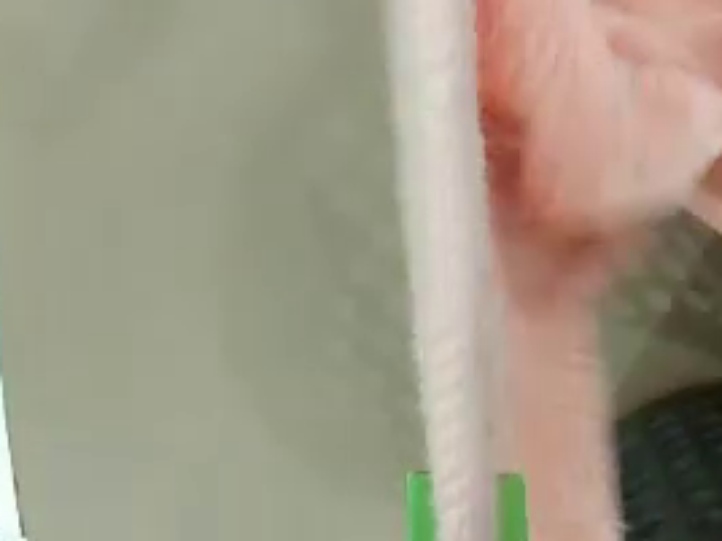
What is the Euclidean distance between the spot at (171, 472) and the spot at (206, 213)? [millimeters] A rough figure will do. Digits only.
152
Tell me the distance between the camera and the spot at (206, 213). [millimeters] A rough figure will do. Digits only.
496
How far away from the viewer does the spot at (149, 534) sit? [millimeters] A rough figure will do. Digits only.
553
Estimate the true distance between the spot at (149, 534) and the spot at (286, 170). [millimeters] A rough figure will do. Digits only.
233
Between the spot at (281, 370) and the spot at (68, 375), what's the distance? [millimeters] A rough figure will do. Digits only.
124
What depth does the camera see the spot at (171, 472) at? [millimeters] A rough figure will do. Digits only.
539
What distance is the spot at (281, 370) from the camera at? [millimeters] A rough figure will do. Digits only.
514
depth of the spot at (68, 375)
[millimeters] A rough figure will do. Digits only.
530
